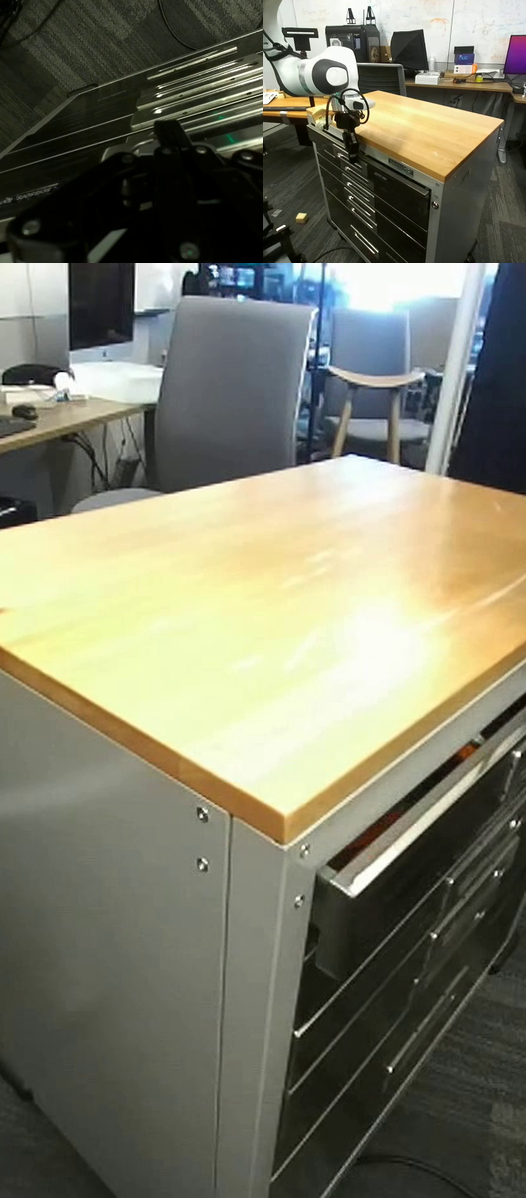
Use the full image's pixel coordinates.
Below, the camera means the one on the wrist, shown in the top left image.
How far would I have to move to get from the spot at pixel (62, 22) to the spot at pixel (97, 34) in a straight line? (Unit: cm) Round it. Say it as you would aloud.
Fifteen centimetres.
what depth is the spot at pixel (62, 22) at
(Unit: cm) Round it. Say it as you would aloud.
One hundred eight centimetres.
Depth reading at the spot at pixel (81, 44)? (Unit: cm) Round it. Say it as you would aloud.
One hundred ten centimetres.
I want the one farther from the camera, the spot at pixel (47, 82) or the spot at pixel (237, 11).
The spot at pixel (47, 82).
